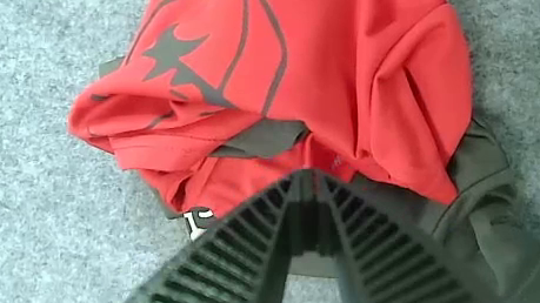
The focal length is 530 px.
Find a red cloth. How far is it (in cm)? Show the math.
Pixel: (320, 28)
Edges: (102, 78), (468, 57)
Span in pixels = √((468 - 102)² + (78 - 57)²) = 367 px
True span ≈ 17.0 cm
Distance from the camera = focal length × true span / span in pixels = 530 × 17.0 / 367 = 24.6 cm
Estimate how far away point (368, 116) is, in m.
0.24
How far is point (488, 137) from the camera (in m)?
0.27
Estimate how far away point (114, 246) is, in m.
0.31
